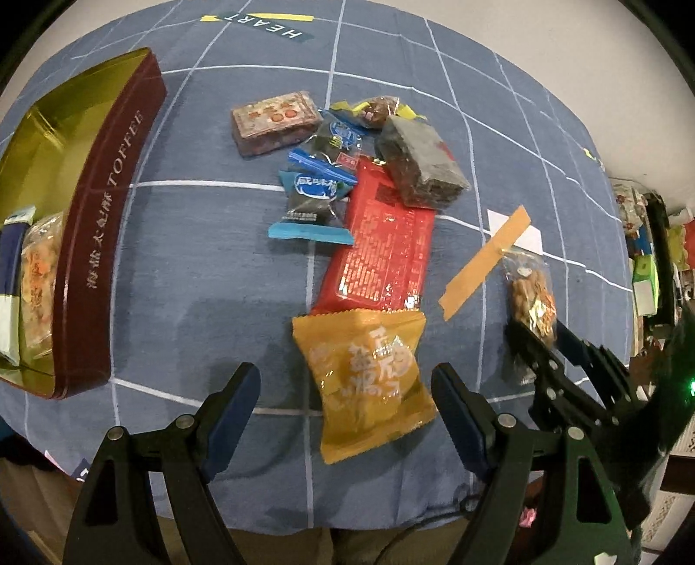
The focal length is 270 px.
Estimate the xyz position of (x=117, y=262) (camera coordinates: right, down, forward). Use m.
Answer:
(-0.141, -0.020, 0.119)

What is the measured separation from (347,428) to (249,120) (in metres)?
0.178

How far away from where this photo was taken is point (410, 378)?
0.395 ft

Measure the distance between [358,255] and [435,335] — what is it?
0.071 meters

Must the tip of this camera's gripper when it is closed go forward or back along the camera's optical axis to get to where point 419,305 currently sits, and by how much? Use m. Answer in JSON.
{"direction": "forward", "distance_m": 0.020}

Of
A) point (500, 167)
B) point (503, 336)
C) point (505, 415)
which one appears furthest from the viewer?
point (500, 167)

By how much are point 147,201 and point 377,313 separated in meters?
0.157

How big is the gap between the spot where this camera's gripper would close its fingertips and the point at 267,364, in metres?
0.042

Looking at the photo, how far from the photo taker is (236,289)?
13.6 centimetres

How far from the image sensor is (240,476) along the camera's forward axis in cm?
12.1

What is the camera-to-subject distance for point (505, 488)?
0.043 m

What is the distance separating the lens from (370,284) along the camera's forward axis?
141 mm

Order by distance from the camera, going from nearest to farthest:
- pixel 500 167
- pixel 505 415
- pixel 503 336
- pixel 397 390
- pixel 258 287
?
pixel 505 415, pixel 397 390, pixel 258 287, pixel 503 336, pixel 500 167

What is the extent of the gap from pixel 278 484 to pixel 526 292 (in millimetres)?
211

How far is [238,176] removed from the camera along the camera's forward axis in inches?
5.63

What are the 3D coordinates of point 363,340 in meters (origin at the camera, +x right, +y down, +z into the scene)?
(0.008, 0.021, 0.119)

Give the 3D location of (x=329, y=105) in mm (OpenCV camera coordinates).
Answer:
(-13, -142, 165)

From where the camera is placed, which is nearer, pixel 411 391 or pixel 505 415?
pixel 505 415

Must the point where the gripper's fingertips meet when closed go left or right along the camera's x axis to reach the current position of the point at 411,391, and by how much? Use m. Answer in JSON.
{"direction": "right", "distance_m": 0.033}

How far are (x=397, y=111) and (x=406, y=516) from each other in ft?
0.925

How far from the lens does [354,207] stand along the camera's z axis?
14.5cm

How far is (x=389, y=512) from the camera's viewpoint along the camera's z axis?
0.449ft

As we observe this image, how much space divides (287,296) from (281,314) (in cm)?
1.0

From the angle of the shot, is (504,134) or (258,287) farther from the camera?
(504,134)

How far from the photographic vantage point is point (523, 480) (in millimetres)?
43

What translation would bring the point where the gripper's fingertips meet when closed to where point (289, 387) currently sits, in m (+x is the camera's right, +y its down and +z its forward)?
(-0.031, 0.015, 0.006)

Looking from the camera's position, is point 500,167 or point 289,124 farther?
point 500,167
